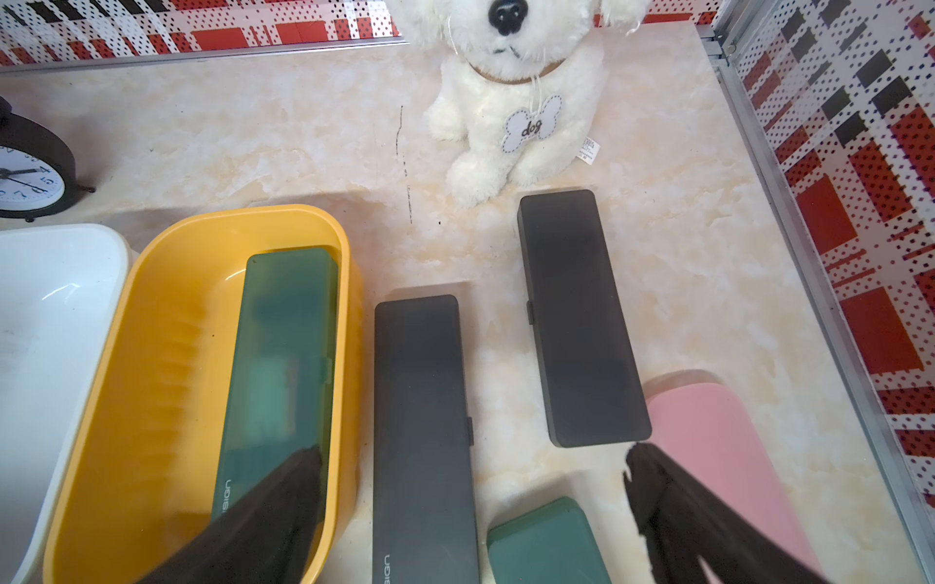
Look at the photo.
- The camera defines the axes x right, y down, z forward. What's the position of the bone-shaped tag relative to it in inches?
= (1.6, -4.5, 9.8)
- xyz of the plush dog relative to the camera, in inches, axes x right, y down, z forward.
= (1.3, -4.8, 8.0)
